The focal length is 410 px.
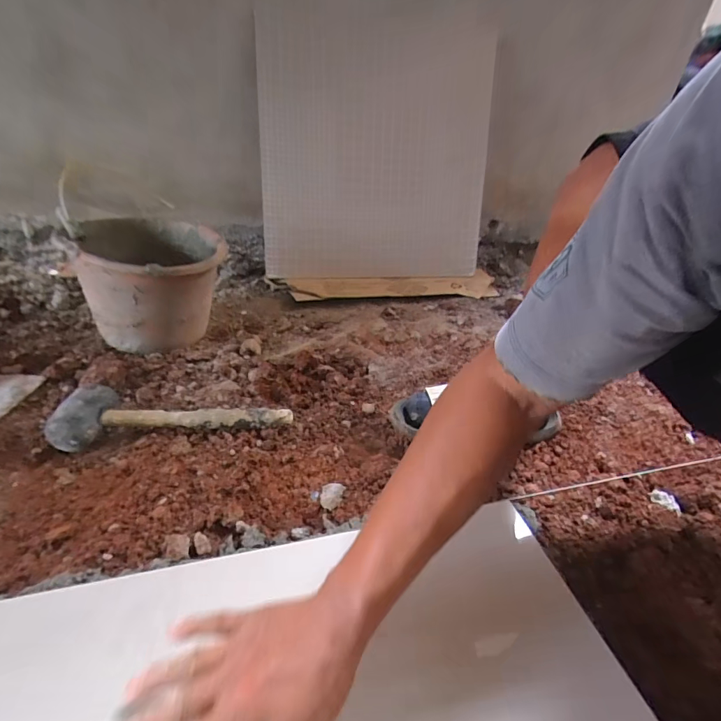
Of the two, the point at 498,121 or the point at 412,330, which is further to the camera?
the point at 498,121

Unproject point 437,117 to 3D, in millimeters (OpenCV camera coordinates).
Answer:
(189, -595, 1016)

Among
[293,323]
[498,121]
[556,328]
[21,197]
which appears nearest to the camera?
[556,328]

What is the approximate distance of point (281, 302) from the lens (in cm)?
98.4

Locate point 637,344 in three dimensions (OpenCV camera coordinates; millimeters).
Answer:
(164, -9, 245)

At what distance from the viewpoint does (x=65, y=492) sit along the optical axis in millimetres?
499

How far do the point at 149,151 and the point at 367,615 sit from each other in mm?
1130

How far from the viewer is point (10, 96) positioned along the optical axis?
0.89m

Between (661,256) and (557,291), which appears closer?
(661,256)

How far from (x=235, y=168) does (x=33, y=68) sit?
1.410ft

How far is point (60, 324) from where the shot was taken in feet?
2.69

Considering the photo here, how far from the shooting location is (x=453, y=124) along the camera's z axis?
1050mm

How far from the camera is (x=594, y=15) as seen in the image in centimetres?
102.1

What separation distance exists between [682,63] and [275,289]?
136.5 cm

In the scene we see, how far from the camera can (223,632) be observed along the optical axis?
1.011ft

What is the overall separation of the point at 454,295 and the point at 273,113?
60.7 centimetres

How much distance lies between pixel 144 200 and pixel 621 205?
1.09 m

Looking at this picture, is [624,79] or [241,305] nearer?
[241,305]

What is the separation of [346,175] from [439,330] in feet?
1.51

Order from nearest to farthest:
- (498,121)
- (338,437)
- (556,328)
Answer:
(556,328) < (338,437) < (498,121)

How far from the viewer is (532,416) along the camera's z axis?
0.999 feet

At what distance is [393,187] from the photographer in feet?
3.50

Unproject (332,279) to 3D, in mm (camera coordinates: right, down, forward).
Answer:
(-73, -209, 1073)
